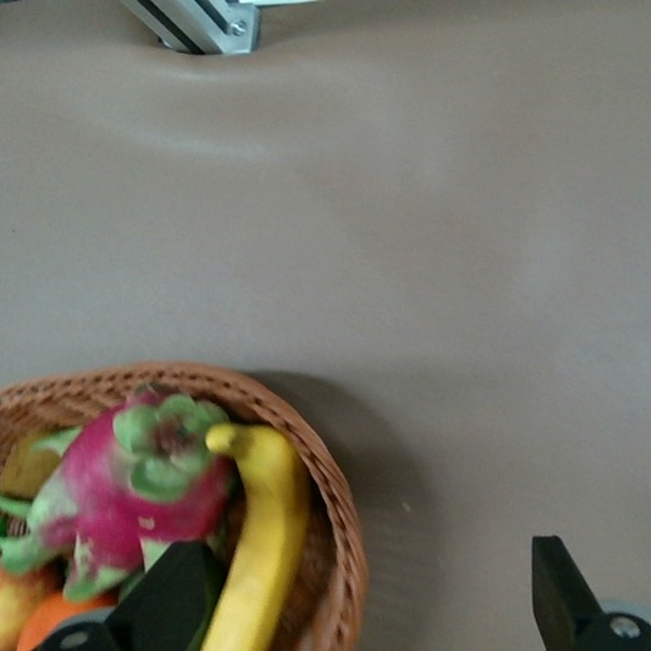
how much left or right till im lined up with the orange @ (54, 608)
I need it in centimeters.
left: 20.2cm
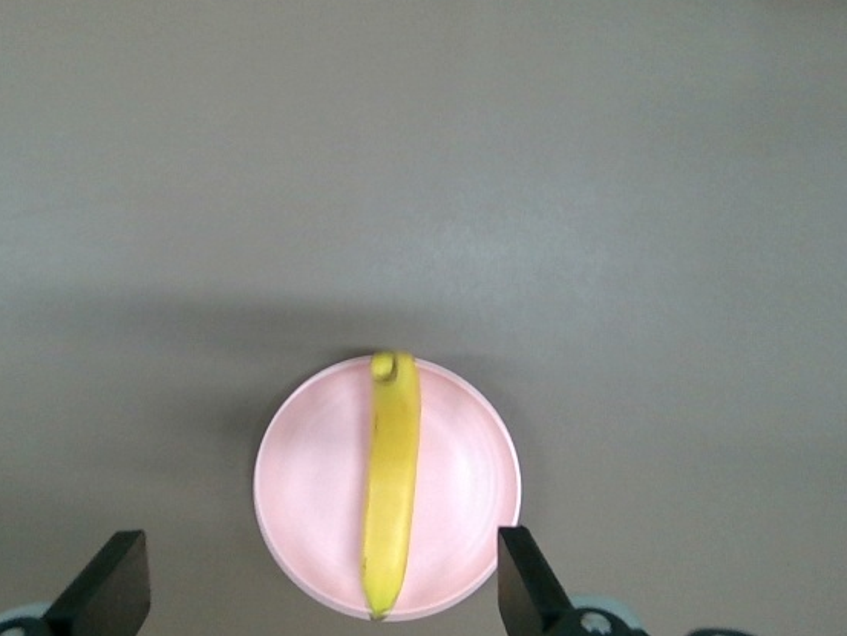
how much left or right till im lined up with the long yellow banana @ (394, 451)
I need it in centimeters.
right: 3.5cm
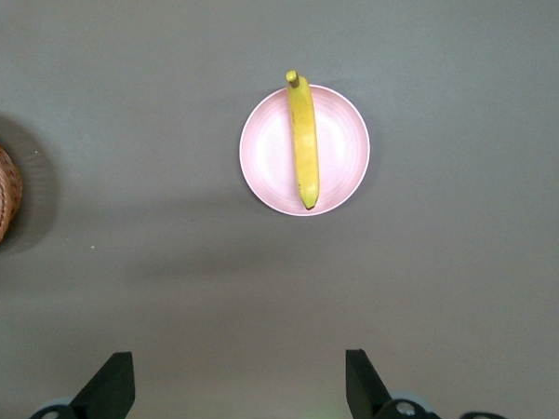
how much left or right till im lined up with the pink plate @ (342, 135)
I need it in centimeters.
right: 13.4cm
